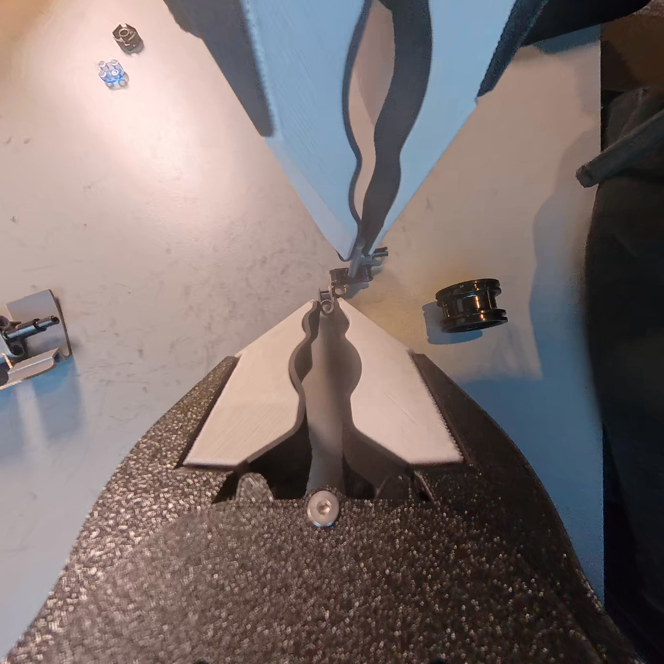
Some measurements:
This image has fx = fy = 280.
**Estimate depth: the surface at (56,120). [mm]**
180 millimetres from the camera.

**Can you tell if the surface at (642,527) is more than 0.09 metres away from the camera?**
Yes

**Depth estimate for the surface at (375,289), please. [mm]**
It's about 162 millimetres away.

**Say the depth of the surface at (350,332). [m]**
Approximately 0.108 metres.

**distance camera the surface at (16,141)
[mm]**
The depth is 177 millimetres.

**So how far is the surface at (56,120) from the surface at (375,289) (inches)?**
The distance is about 9.2 inches.

